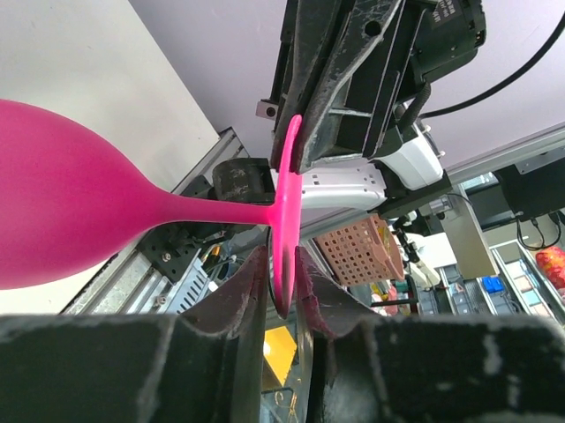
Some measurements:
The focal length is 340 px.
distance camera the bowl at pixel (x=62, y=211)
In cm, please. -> 11.0cm.
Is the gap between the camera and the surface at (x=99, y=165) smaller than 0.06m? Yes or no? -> No.
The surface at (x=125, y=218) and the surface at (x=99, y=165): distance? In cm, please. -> 2.0cm.
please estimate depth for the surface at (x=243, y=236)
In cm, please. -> 63.7cm.
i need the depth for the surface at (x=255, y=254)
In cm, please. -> 13.2cm.
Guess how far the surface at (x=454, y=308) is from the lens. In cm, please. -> 401.3cm.
